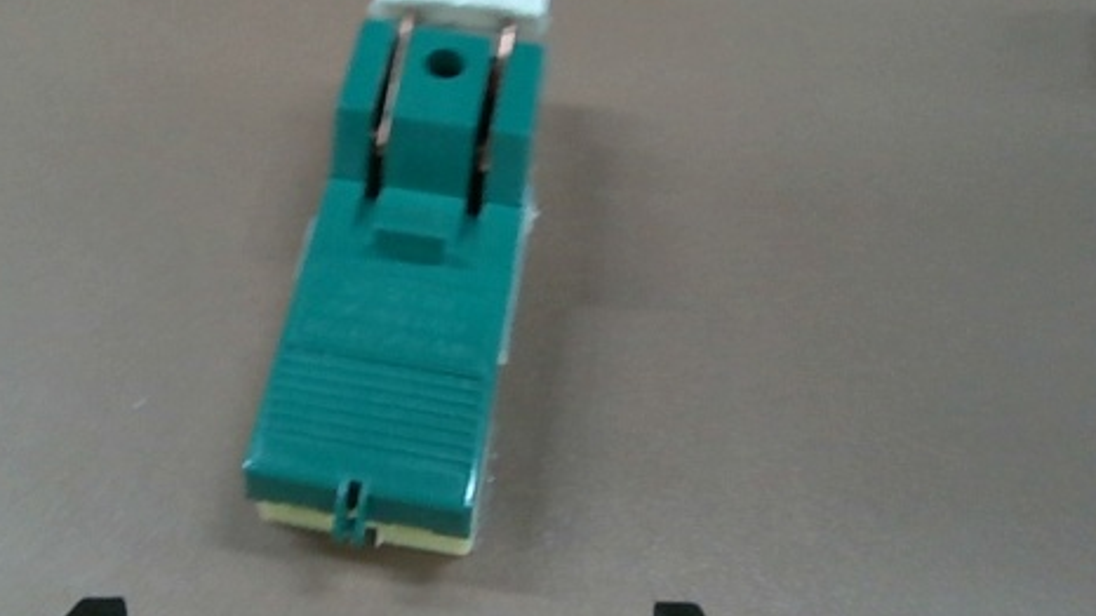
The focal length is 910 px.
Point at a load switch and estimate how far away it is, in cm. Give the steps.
Position in the image: (405, 325)
Endpoints: (315, 212), (524, 251)
Span in pixels = sqrt((524 - 315)**2 + (251 - 212)**2) = 213 px
True span ~ 4.4 cm
Distance from the camera = focal length * true span / span in pixels = 910 * 4.4 / 213 = 18.8 cm
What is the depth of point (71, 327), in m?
0.212
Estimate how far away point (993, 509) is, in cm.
19.7
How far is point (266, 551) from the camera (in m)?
0.187
